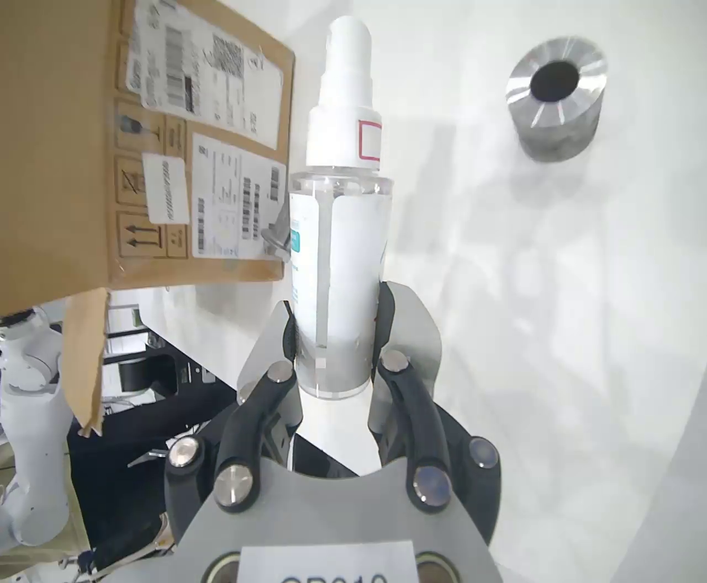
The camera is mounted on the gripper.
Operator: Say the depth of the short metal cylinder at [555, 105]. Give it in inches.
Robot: 4.2
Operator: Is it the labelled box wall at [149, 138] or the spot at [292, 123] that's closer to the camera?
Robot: labelled box wall at [149, 138]
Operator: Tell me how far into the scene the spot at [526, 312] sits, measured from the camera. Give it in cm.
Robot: 16.7
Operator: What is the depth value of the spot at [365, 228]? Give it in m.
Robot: 0.090
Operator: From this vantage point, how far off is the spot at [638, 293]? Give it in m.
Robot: 0.130
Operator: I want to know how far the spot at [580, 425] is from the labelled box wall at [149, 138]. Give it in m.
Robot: 0.364
